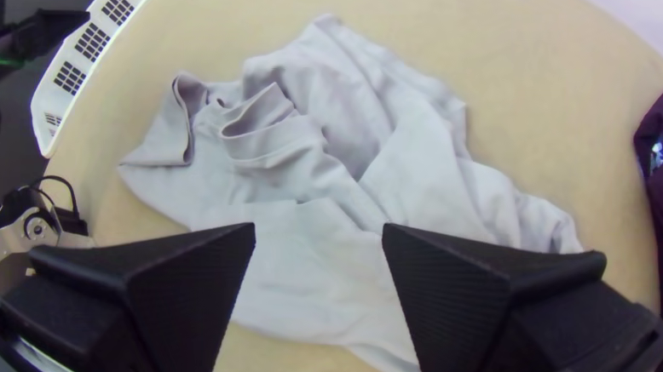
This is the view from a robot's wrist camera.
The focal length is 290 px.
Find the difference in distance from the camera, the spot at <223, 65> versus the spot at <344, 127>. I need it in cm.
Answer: 9.7
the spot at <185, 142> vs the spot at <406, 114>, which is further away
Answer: spot at <185, 142>
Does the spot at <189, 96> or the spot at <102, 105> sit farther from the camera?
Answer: spot at <102, 105>
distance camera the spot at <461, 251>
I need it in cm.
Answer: 6.3
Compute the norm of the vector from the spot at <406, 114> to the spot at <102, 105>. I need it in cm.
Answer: 49.1
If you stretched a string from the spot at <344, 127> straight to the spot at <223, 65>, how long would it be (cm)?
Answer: 20.1
